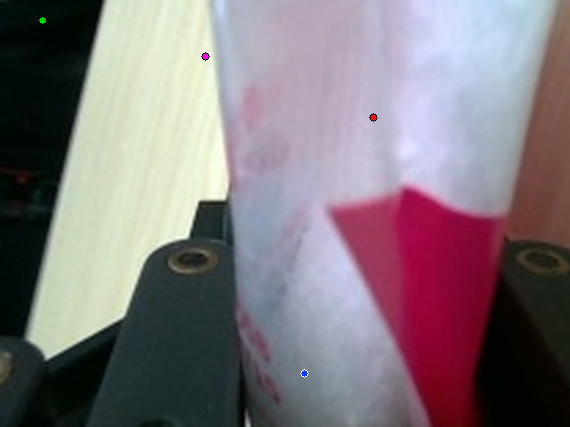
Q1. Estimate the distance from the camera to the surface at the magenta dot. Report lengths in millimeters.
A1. 312 millimetres

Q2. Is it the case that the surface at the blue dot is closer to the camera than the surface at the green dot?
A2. yes

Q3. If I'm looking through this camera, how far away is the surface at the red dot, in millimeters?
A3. 64 millimetres

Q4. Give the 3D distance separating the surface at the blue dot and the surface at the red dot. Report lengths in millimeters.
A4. 30 millimetres

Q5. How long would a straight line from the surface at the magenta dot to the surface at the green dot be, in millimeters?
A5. 1622 millimetres

